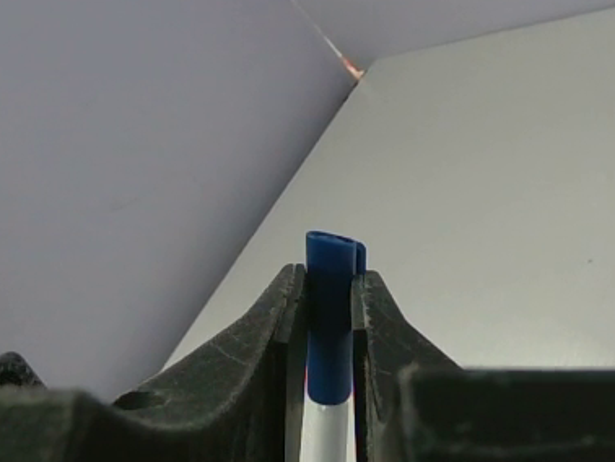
Is point (x=597, y=173) farther from the camera than point (x=316, y=21), or is it the other way around? Use a full sentence. -> Of point (x=597, y=173) and point (x=316, y=21), the one with the larger depth is point (x=316, y=21).
which of point (x=342, y=292) and point (x=454, y=31) does the camera see from farther away
Use a full sentence. -> Out of point (x=342, y=292) and point (x=454, y=31), the one further from the camera is point (x=454, y=31).
how far away is point (x=319, y=205) from the camera in this shot
Use cm. Use a full sentence. -> In this image, the depth of point (x=319, y=205) is roughly 76.8 cm.
How distant is point (x=342, y=292) from point (x=157, y=308)? Use cm. Use a full sentence. -> The 3D distance between point (x=157, y=308) and point (x=342, y=292) comes to 70.5 cm.
